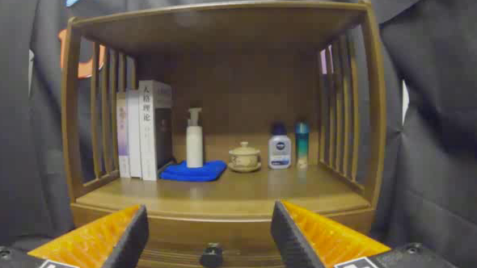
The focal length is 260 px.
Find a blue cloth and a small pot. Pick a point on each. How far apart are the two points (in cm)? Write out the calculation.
Blue cloth: at (204, 173), depth: about 58.2 cm
Small pot: at (244, 161), depth: about 63.0 cm
Gap in the image plane: about 10.0 cm
Depth gap = 63.0 - 58.2 = 4.8 cm
Distance = sqrt(gap in the image plane^2 + depth gap^2) = sqrt(10.0^2 + 4.8^2) = 11.1 cm
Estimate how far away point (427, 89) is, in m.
0.689
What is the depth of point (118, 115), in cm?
59.4
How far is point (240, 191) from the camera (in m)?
0.492
